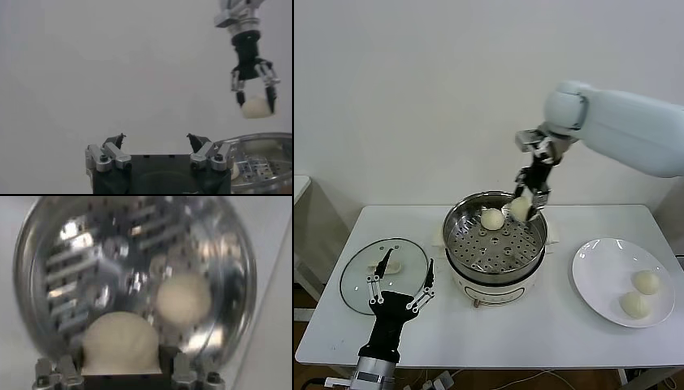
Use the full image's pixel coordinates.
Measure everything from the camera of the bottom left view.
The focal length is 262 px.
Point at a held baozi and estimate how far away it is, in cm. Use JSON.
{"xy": [121, 343], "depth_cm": 22.7}
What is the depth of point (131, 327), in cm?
23.4
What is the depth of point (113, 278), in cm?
38.1
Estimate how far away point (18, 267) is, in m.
0.31
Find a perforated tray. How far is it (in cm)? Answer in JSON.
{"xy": [97, 280], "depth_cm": 37.8}
